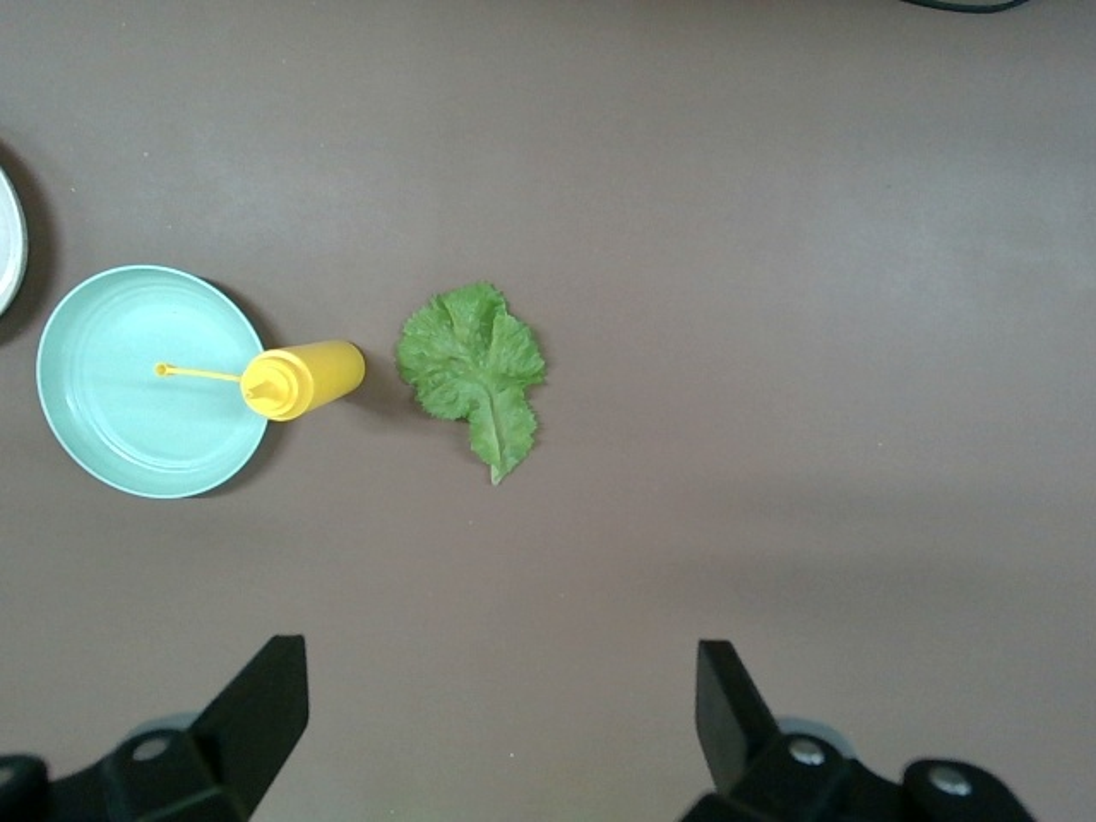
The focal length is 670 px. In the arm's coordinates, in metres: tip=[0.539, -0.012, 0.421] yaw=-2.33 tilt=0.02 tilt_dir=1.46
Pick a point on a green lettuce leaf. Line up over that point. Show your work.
Green lettuce leaf: pixel (476, 369)
Going straight down, the gripper lands at: (542, 421)
Offset right in the image ≈ -0.055 m
Offset up in the image ≈ 0.047 m
Image right, in the arm's axes = (cos(yaw), sin(yaw)) = (cos(-2.33), sin(-2.33)) = (-0.688, -0.725)
Image up, in the arm's axes = (-sin(yaw), cos(yaw)) = (0.725, -0.688)
Move = offset right × image right + offset up × image up = -0.055 × (-0.688, -0.725) + 0.047 × (0.725, -0.688) = (0.072, 0.008) m
Target = tip + move = (0.539, -0.012) + (0.072, 0.008) = (0.611, -0.004) m
Distance to move = √(0.072² + 0.008²) = 0.072 m
Lined up before the move (within 0.02 m)? 0.072 ≥ 0.02, so no
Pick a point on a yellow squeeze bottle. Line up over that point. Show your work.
Yellow squeeze bottle: pixel (303, 379)
Going straight down, the gripper lands at: (542, 421)
Offset right in the image ≈ -0.154 m
Offset up in the image ≈ 0.049 m
Image right, in the arm's axes = (cos(yaw), sin(yaw)) = (cos(-2.33), sin(-2.33)) = (-0.688, -0.725)
Image up, in the arm's axes = (-sin(yaw), cos(yaw)) = (0.725, -0.688)
Move = offset right × image right + offset up × image up = -0.154 × (-0.688, -0.725) + 0.049 × (0.725, -0.688) = (0.141, 0.078) m
Target = tip + move = (0.539, -0.012) + (0.141, 0.078) = (0.680, 0.066) m
Distance to move = √(0.141² + 0.078²) = 0.161 m
Lined up before the move (within 0.02 m)? 0.161 ≥ 0.02, so no
